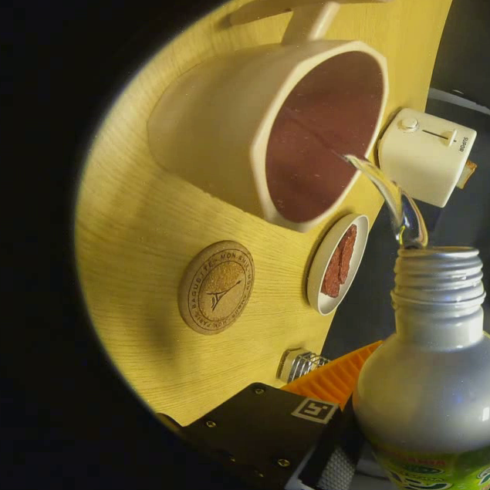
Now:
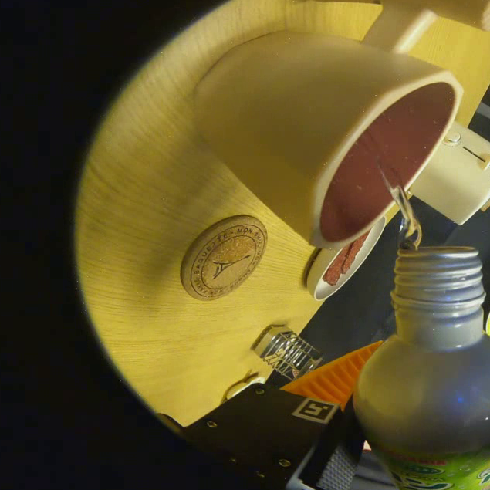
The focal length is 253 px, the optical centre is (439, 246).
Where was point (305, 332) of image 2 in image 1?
[324, 350]
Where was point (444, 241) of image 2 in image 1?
[434, 231]
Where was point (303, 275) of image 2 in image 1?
[303, 293]
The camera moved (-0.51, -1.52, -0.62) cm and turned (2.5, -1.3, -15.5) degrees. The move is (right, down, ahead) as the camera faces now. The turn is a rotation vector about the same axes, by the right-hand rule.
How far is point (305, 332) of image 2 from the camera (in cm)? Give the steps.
Match in image 1: (324, 350)
Lens distortion: too large to triangulate
Depth ≈ 62.3 cm
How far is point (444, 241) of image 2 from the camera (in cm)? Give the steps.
Match in image 1: (434, 231)
Lens distortion: small
Without the rotation = (434, 231) rotated by (-2.5, 1.3, 15.5) degrees = (442, 242)
Parallax in x = 442 − 444 = -2 px, too small to triangulate
Depth ≈ 76.6 cm
